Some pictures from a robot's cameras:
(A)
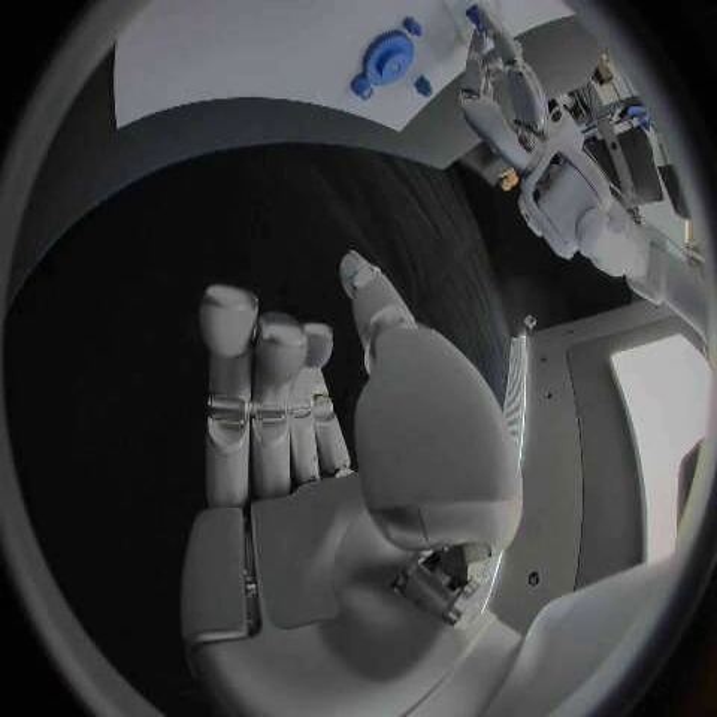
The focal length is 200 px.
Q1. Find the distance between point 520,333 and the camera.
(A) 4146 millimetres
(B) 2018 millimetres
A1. (B)

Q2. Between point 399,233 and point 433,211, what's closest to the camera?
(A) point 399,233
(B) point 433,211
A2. (A)

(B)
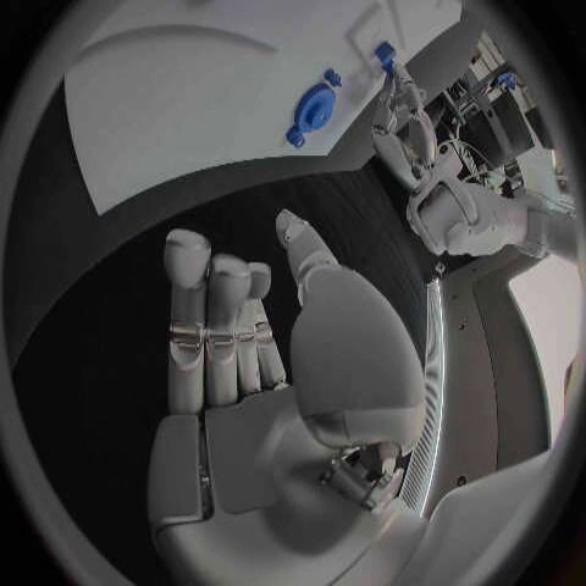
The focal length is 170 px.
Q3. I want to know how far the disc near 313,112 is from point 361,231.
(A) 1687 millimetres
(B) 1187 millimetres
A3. (B)

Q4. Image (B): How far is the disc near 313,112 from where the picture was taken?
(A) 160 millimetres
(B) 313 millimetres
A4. (A)

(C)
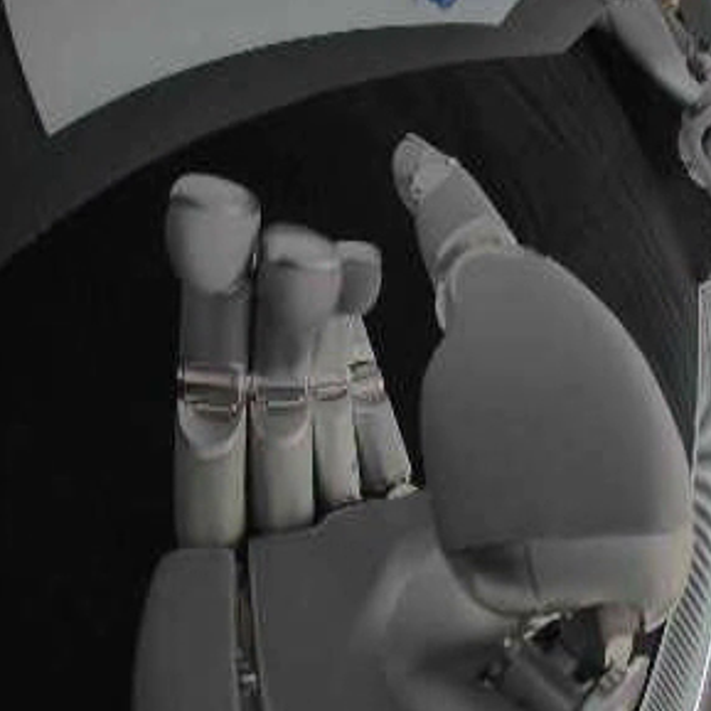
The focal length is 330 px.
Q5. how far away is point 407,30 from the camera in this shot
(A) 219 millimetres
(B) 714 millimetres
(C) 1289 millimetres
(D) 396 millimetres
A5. (A)

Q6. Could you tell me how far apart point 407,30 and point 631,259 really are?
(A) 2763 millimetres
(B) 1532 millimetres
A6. (B)

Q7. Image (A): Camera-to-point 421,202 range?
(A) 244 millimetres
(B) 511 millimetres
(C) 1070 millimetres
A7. (C)

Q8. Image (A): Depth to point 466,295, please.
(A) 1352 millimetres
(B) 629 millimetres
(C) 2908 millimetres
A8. (A)

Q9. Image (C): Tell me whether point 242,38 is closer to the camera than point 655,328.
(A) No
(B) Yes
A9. (B)

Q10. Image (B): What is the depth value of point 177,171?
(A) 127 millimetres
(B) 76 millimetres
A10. (A)

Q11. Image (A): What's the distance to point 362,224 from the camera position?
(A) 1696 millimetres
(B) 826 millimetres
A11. (B)

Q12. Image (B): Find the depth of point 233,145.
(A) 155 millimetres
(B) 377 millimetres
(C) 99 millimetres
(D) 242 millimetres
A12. (A)

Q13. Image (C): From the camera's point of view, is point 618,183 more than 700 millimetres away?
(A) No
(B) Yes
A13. (B)

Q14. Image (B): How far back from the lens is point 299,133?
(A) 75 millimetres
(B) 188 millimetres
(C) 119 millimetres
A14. (B)

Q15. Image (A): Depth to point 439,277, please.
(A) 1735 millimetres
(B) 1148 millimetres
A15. (B)

